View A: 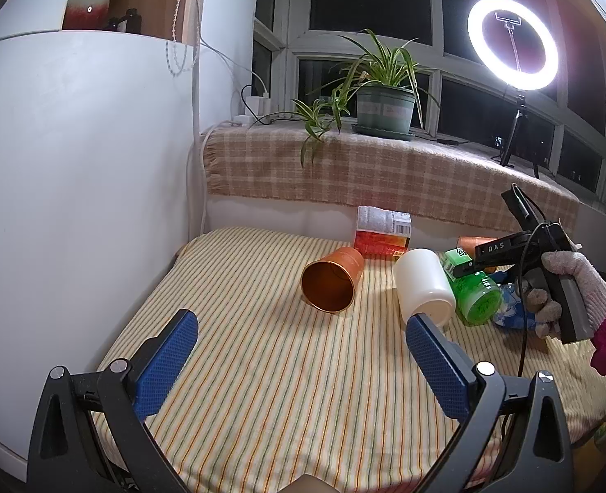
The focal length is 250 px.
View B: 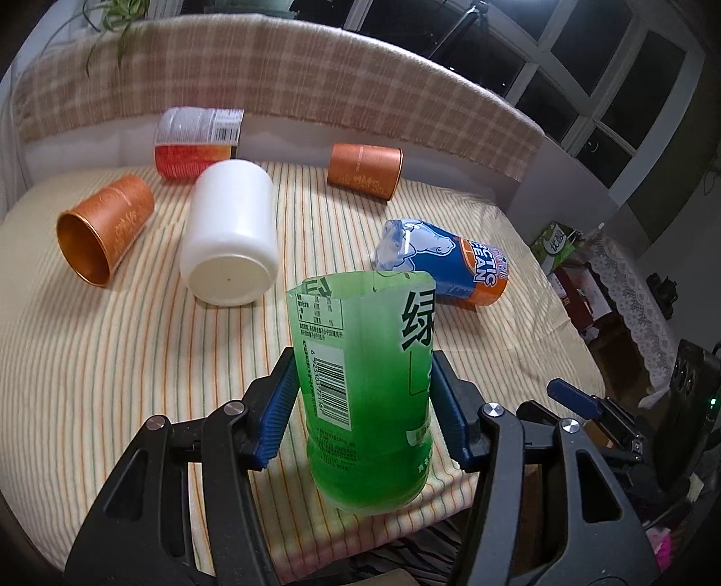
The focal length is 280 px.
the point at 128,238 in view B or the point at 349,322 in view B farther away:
The point at 128,238 in view B.
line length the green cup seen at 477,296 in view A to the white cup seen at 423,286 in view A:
8.9 cm.
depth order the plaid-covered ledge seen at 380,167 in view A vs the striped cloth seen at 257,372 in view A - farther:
The plaid-covered ledge.
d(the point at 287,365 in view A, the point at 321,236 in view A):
31.1 cm.
